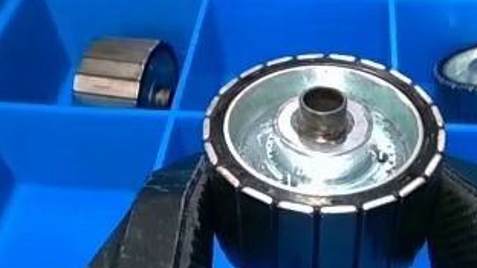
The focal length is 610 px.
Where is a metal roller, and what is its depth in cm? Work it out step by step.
Position in the image: (323, 146)
Opposite edges: (213, 178), (436, 178)
Apparent span = 436 - 213 = 223 px
Actual span ≈ 3.0 cm
Distance = focal length · actual span / apparent span = 610 · 3.0 / 223 = 8.2 cm
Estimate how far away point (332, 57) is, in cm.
10.0
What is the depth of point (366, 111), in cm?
8.8
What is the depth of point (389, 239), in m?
0.080
